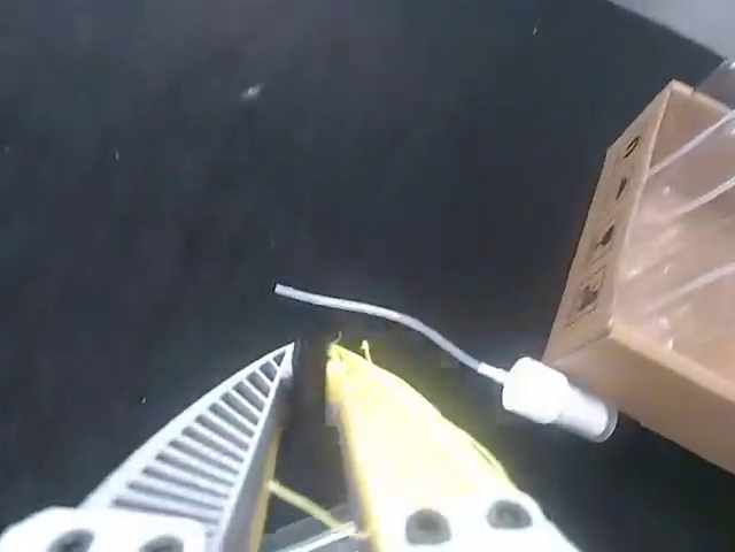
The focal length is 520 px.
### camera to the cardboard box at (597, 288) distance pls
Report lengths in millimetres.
223

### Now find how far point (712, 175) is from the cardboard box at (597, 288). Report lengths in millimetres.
118

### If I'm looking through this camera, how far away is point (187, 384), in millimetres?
217

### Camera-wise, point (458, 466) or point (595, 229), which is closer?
point (458, 466)

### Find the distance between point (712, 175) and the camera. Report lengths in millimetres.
278

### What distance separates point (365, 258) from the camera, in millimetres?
248

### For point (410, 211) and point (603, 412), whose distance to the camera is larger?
point (410, 211)

